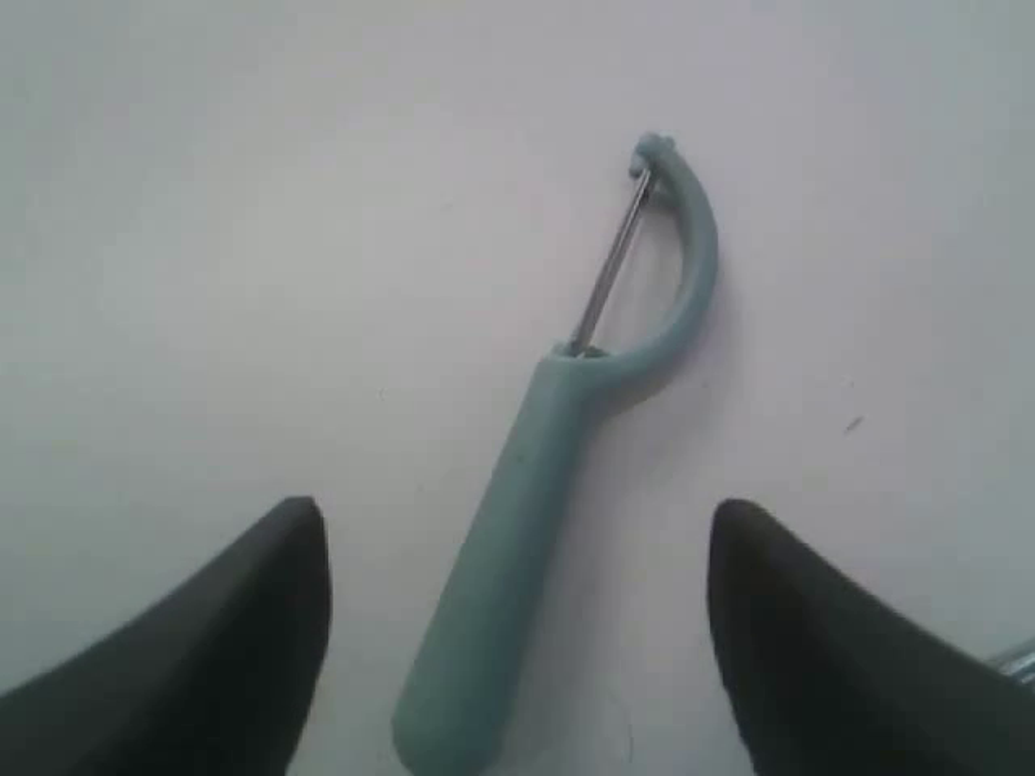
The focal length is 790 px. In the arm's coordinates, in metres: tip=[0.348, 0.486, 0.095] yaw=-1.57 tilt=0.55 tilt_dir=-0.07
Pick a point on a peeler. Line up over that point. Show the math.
Peeler: pixel (482, 662)
Where the gripper would land: (494, 543)
Gap right in the picture ≈ -0.002 m
Gap up in the picture ≈ -0.026 m
Picture right, in the arm's axes = (cos(yaw), sin(yaw)) = (cos(-1.57), sin(-1.57)) = (0.001, -1.000)
Picture up, in the arm's axes = (-sin(yaw), cos(yaw)) = (1.000, 0.001)
Move = gap right × picture right + gap up × picture up = -0.002 × (0.001, -1.000) + (-0.026) × (1.000, 0.001) = (-0.026, 0.002) m
Goal = tip + move = (0.348, 0.486) + (-0.026, 0.002) = (0.322, 0.488) m
Distance to move = √((-0.026)² + 0.002²) = 0.026 m
Already lined up (within 0.02 m)? 0.026 ≥ 0.02, so no
